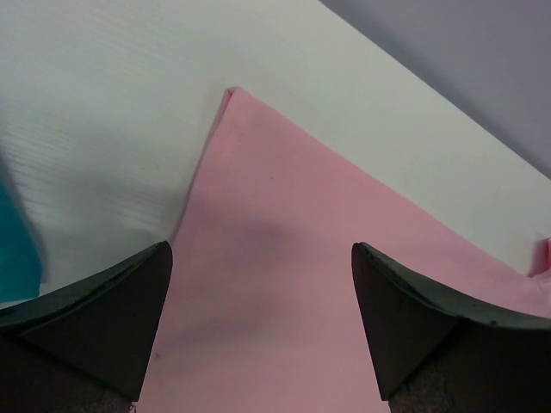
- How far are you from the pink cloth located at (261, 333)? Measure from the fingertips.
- Approx. 3.2 inches
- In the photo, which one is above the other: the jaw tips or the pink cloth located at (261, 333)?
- The jaw tips
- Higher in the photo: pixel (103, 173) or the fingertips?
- Pixel (103, 173)
